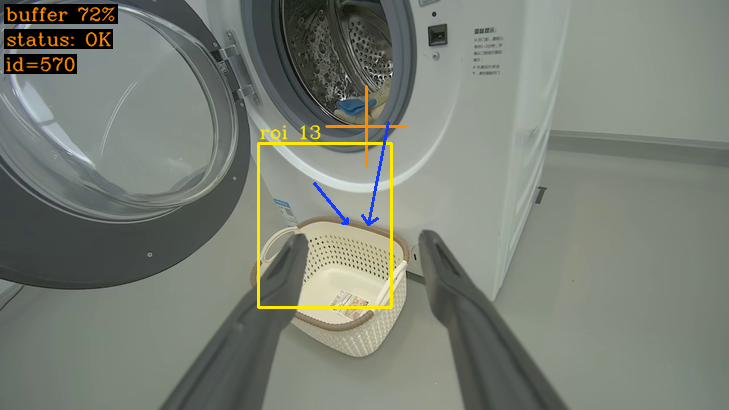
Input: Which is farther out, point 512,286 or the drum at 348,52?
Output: the drum at 348,52
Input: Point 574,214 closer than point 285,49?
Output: nope
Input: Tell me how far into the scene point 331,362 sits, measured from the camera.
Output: approx. 49.3 centimeters
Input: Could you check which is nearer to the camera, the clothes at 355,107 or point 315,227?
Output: the clothes at 355,107
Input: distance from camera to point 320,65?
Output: approx. 59.7 centimeters
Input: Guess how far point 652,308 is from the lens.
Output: approx. 45.3 centimeters
